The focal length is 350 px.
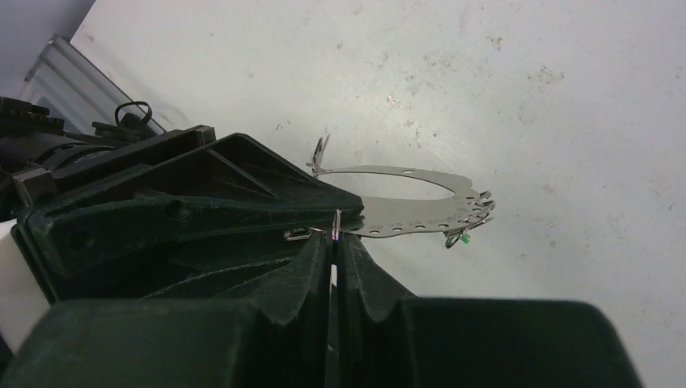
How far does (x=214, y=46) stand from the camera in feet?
1.60

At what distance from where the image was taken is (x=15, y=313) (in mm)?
130

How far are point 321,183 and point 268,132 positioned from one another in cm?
31.0

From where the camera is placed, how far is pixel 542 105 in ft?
1.30

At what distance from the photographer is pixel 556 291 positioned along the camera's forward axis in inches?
15.35

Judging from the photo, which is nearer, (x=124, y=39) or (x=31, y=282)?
(x=31, y=282)

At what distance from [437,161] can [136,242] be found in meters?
0.35

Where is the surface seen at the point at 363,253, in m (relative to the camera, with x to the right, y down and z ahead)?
(0.007, 0.019, 0.111)

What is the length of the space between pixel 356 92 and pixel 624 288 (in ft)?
1.23

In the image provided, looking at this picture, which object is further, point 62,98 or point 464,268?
point 62,98

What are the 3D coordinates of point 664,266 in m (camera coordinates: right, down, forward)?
(0.344, 0.077, 0.368)

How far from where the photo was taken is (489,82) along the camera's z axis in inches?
16.05

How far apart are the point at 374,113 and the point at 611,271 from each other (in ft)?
1.04

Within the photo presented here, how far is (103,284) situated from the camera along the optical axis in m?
0.14

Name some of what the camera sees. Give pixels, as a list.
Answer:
- keyring [412,222]

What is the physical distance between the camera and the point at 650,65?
37.3 centimetres

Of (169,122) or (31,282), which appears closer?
(31,282)

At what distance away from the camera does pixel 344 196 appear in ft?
0.56
